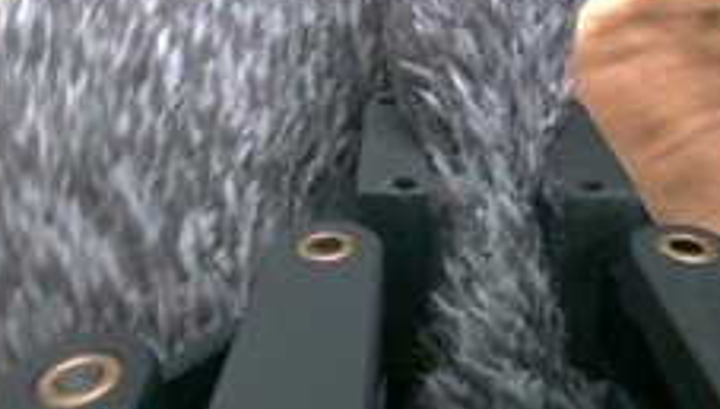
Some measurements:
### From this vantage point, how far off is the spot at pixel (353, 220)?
About 0.089 m from the camera.

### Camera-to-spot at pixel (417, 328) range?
Depth: 0.088 m.

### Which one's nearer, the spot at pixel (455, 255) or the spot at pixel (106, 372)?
The spot at pixel (106, 372).

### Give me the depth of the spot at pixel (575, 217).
I'd say 0.082 m.

